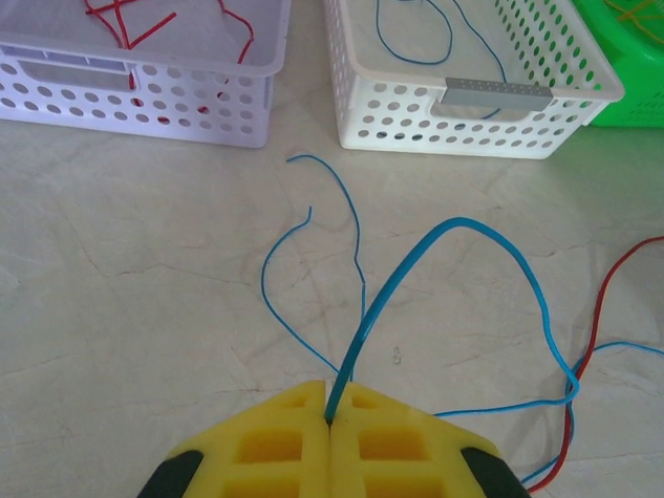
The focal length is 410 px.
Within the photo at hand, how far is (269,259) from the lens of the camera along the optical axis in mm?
281

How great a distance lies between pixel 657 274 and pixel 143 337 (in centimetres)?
38.8

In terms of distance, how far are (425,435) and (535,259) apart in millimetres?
290

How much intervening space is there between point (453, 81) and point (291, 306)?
0.184 metres

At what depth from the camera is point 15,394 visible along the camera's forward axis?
0.713 feet

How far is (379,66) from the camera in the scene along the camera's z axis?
397 millimetres

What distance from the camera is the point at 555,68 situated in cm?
36.6

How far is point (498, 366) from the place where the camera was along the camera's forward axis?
271 mm

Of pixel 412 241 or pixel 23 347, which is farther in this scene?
pixel 412 241

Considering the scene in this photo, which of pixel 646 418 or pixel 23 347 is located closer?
pixel 23 347

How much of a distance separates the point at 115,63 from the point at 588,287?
36.4 centimetres

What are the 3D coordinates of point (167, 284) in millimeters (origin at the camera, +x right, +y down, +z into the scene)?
(-105, 23, 261)

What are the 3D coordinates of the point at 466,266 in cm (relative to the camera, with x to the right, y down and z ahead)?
(9.9, 1.3, 30.5)

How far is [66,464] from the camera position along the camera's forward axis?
206 mm

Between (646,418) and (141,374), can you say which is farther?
(646,418)

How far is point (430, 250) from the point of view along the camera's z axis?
30.7 centimetres

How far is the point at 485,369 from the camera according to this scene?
0.882ft
